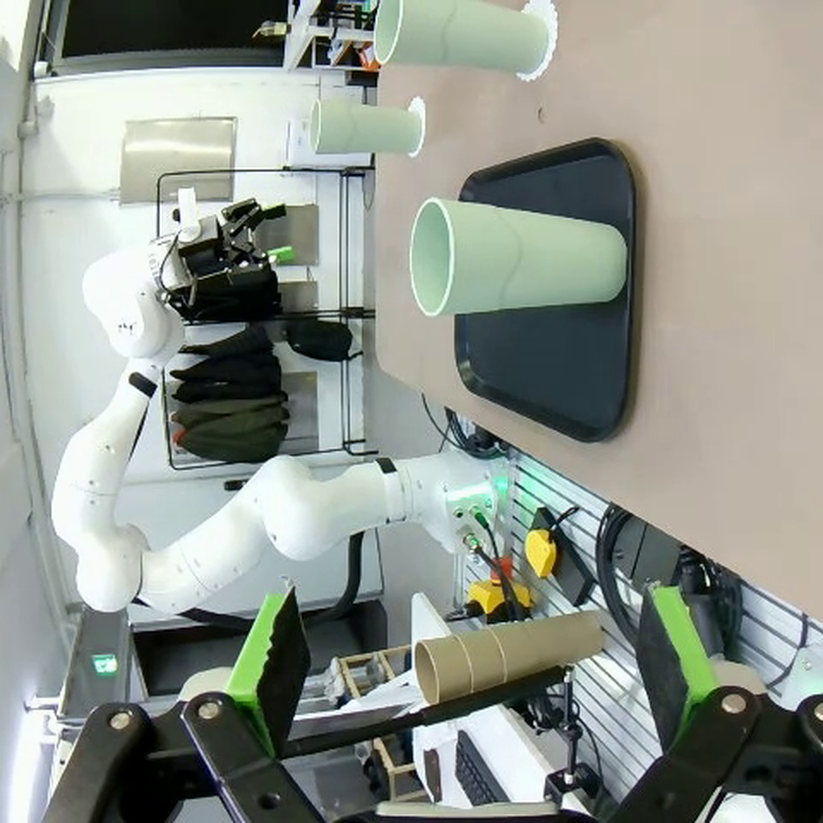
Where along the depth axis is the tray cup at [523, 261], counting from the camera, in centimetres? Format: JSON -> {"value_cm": 42.7}
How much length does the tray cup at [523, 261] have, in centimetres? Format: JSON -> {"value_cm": 17.2}
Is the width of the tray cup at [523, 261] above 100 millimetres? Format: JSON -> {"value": false}
